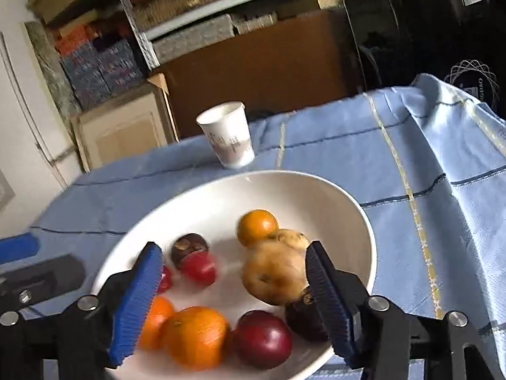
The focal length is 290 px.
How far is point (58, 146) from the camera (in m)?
1.439
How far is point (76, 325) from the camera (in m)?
0.062
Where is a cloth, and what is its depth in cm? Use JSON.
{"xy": [468, 210], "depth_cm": 20.2}
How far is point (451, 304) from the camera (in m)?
0.148
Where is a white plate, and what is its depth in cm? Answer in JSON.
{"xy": [355, 224], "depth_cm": 21.8}
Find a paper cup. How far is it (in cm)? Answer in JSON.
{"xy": [229, 135], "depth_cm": 41.8}
